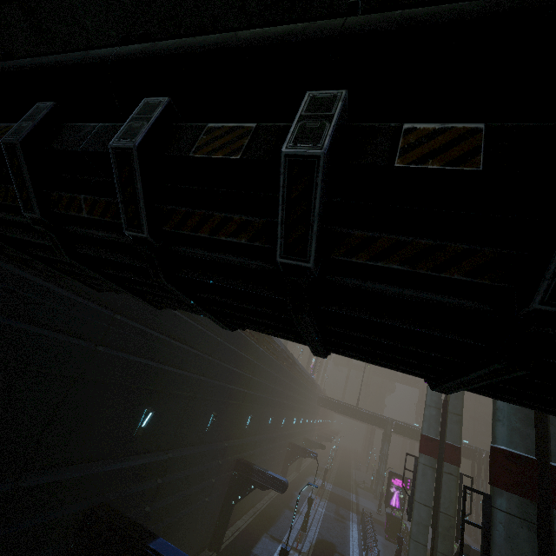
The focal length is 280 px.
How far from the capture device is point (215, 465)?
51.5 feet

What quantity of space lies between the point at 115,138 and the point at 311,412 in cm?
5166

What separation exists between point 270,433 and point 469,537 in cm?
4063

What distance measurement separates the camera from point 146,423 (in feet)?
32.6

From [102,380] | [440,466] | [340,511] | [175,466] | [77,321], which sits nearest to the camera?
[77,321]

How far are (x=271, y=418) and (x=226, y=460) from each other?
27.9 ft

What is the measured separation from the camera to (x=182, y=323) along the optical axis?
1050 centimetres

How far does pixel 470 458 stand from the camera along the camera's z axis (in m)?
43.0

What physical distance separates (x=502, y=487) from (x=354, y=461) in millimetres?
83487

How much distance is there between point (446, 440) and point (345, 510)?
942 inches

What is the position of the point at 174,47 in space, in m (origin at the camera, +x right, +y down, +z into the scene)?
(-0.82, -1.81, 2.19)

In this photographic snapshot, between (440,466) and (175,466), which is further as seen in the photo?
(440,466)

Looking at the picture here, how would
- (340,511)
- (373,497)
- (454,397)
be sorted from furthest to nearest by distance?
(373,497) → (340,511) → (454,397)

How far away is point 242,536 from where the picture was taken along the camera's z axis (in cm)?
1959

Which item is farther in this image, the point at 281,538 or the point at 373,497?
the point at 373,497

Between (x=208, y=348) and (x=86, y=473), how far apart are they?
18.7 feet

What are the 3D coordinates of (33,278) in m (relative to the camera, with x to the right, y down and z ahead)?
(-5.05, 0.01, 5.74)

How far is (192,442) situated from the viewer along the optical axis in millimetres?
13219

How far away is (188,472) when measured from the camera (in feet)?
43.1

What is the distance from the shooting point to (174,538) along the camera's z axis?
13.3 m

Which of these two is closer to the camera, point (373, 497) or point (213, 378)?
point (213, 378)

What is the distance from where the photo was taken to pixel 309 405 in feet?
145

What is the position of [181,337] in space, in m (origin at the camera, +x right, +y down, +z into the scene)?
(-3.68, 2.26, 10.56)
